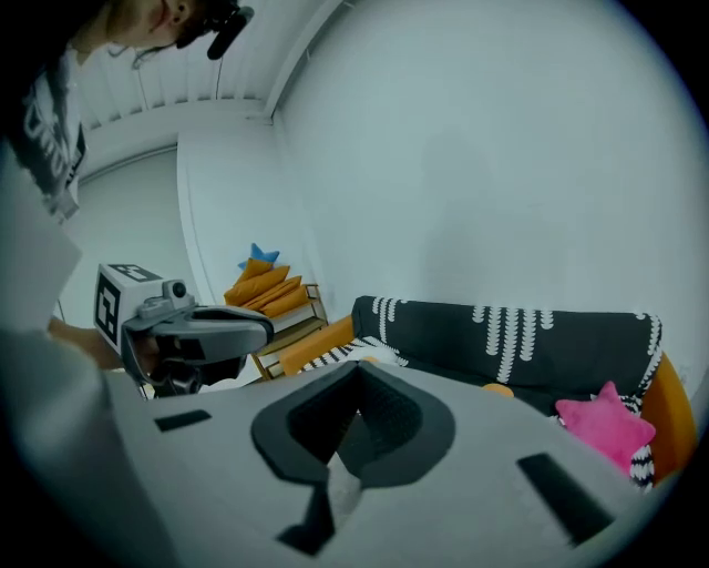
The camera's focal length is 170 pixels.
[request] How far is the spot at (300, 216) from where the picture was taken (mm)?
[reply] 1521
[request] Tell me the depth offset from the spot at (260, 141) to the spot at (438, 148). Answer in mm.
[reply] -742
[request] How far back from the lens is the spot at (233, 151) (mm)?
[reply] 1141
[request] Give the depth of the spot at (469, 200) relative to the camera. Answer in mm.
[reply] 537
